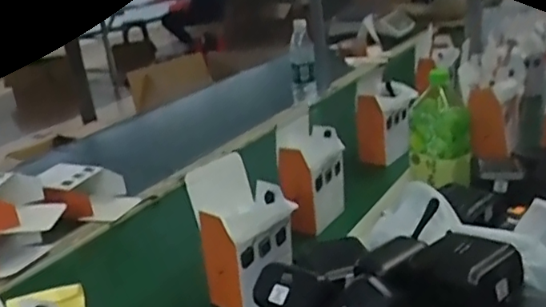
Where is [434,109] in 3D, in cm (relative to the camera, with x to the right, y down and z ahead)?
(27.2, -7.5, 98.2)

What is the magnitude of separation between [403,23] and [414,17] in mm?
68

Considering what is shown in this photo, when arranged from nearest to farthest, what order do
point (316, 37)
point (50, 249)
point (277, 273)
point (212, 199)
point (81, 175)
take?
1. point (277, 273)
2. point (212, 199)
3. point (50, 249)
4. point (81, 175)
5. point (316, 37)

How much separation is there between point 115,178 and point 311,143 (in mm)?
417

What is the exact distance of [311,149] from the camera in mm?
928

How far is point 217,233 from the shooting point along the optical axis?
28.30 inches

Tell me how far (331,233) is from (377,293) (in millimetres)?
376

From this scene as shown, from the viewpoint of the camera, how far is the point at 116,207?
3.701ft

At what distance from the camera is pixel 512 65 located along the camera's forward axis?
52.97 inches

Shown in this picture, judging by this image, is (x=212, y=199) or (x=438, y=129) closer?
(x=212, y=199)

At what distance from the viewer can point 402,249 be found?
2.372ft

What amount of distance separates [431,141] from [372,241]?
0.826 feet

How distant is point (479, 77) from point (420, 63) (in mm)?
361

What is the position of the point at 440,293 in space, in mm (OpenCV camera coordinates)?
(175, 146, 609)

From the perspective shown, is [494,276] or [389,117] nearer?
[494,276]

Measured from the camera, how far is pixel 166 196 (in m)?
1.127

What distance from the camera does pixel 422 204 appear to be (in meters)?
0.795

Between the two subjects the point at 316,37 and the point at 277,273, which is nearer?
the point at 277,273

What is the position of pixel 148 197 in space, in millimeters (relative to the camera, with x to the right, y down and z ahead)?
(-242, 85, 1133)

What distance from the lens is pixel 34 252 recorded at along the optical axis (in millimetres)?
960

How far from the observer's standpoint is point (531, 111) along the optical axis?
4.097 ft

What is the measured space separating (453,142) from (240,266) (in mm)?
445

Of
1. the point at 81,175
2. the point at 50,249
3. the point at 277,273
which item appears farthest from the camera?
the point at 81,175
